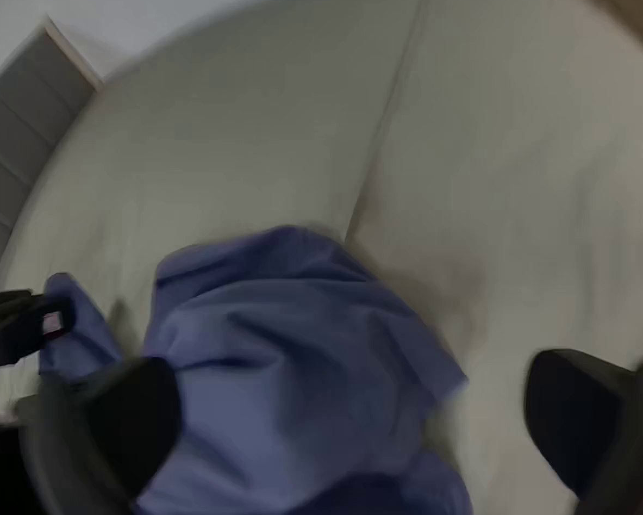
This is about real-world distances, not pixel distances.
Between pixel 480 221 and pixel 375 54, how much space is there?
0.818 feet

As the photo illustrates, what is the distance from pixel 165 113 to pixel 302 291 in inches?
16.41

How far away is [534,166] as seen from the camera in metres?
0.188

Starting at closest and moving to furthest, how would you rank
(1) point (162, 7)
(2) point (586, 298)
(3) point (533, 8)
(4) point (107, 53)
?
1. (2) point (586, 298)
2. (3) point (533, 8)
3. (1) point (162, 7)
4. (4) point (107, 53)

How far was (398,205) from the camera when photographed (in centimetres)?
21.7

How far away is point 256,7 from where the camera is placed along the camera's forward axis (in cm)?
55.0

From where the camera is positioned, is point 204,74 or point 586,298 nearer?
point 586,298

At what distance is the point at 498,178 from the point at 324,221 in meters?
0.136

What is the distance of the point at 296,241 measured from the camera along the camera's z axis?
0.226 meters

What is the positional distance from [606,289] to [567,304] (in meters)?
0.032

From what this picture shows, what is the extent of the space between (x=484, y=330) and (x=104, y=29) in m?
1.252

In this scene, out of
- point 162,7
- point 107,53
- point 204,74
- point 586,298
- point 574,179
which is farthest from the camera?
point 107,53

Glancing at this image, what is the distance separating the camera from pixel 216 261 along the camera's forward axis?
241 millimetres

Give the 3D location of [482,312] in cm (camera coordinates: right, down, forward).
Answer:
(9.5, 3.6, 16.9)

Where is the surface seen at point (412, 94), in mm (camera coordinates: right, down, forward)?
(86, -154, 259)

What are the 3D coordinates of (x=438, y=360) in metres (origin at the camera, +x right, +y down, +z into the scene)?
(0.066, 0.061, 0.166)

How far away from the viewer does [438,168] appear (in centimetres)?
21.7

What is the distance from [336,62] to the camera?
32.3cm

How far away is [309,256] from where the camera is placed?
0.219 meters

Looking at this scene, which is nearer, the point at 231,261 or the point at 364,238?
the point at 364,238

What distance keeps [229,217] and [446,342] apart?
20.6cm

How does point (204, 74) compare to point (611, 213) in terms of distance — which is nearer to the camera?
point (611, 213)

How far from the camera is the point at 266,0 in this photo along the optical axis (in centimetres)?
55.6
